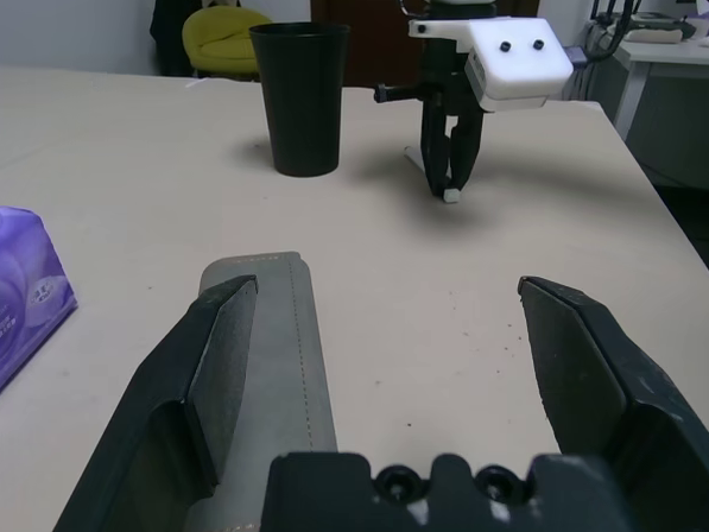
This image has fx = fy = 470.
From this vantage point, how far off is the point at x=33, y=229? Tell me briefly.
Looking through the camera, the point at x=33, y=229 is about 22.7 cm away.
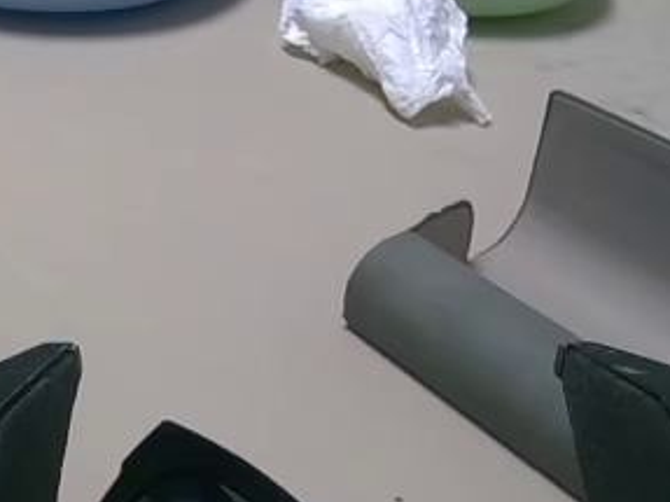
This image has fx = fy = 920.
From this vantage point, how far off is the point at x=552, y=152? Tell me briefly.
Looking through the camera, the point at x=552, y=152 is about 29.7 cm away.
